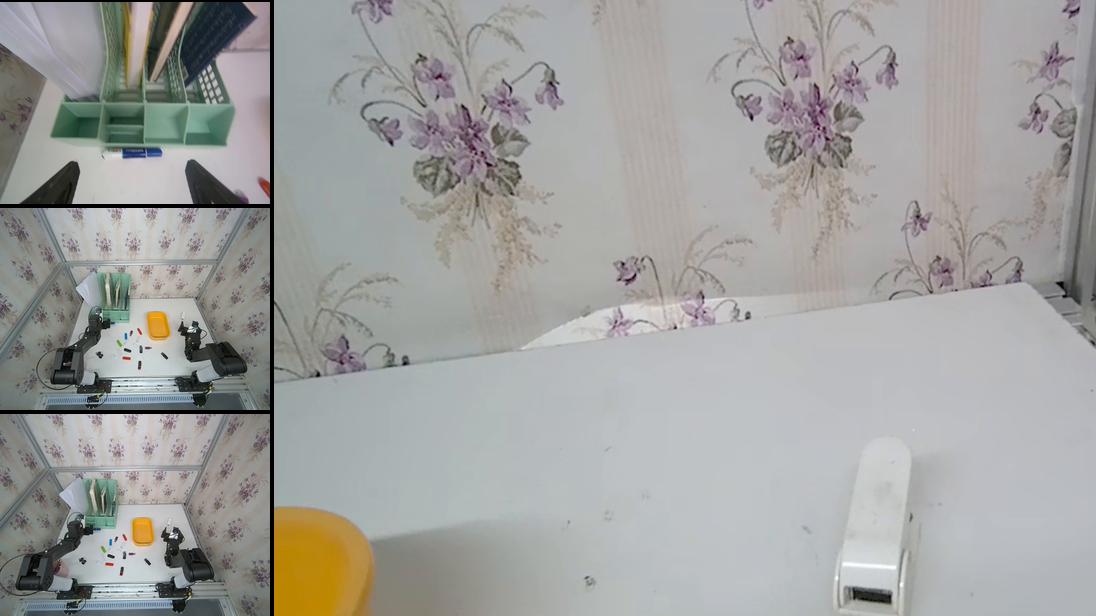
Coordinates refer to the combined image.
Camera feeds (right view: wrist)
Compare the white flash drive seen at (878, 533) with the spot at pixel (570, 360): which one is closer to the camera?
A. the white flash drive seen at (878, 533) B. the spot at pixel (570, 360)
A.
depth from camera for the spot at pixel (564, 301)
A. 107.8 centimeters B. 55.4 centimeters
B.
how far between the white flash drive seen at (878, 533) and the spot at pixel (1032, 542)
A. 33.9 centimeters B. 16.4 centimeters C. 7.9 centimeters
C.
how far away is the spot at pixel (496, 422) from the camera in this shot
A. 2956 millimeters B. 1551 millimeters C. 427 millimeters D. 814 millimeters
C.
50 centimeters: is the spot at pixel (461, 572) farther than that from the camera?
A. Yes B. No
B.
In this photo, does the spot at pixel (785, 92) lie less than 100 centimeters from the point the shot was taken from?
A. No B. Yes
B.
